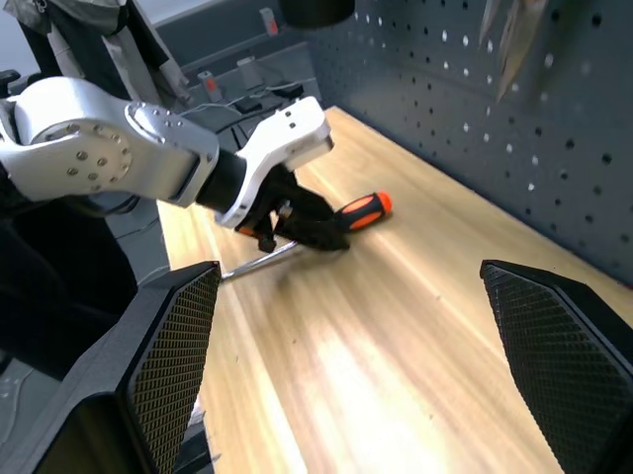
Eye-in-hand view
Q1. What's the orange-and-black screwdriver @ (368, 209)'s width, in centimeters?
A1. about 2.6 centimeters

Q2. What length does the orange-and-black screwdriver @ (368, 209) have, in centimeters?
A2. about 5.4 centimeters

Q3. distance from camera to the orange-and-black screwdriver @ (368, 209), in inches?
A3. about 14.4 inches

